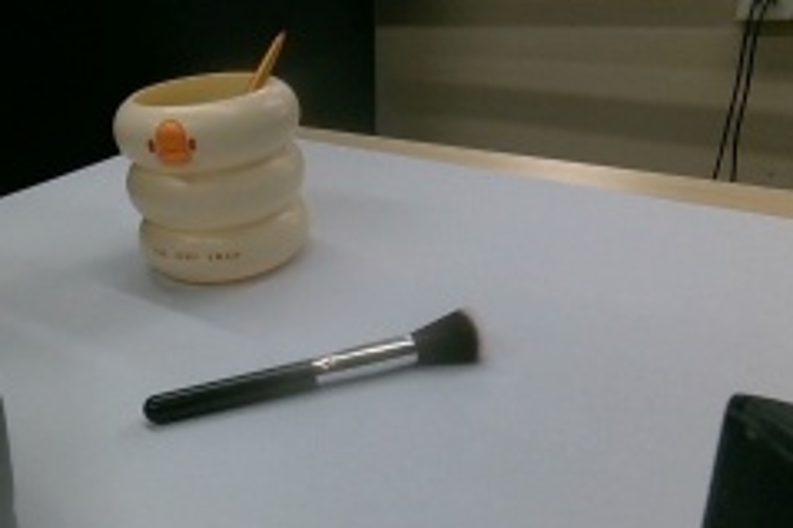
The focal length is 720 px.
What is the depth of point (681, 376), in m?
0.290
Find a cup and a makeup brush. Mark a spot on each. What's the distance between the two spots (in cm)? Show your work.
Cup: at (207, 131), depth ~ 36.0 cm
Makeup brush: at (439, 347), depth ~ 31.4 cm
Gap in the image plane ~ 15.2 cm
Depth gap = 36.0 - 31.4 = 4.6 cm
Distance = sqrt(gap in the image plane**2 + depth gap**2) = sqrt(15.2**2 + 4.6**2) = 15.9 cm
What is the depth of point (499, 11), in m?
1.552
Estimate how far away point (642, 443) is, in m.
0.260
